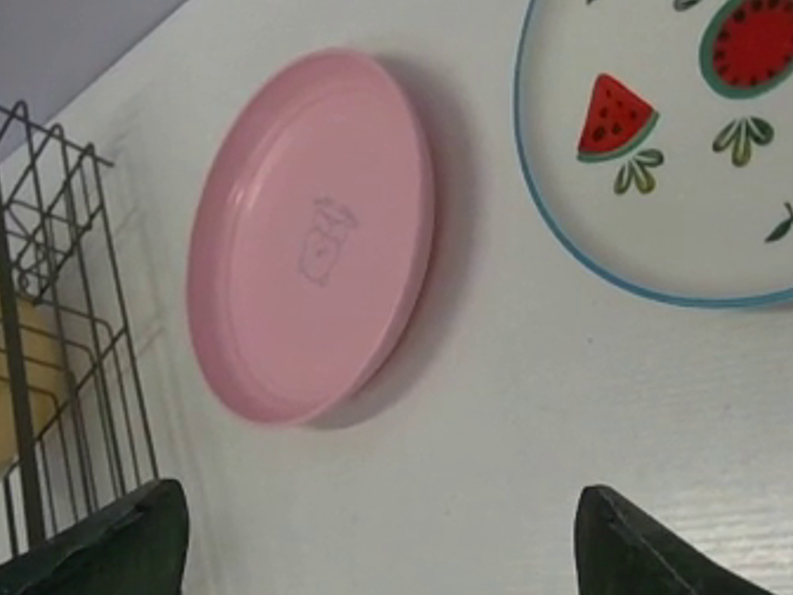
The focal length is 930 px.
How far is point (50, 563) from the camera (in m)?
0.104
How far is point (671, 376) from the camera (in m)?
0.341
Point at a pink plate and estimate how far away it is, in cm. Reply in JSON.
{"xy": [315, 213], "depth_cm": 50.4}
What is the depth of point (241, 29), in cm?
59.7
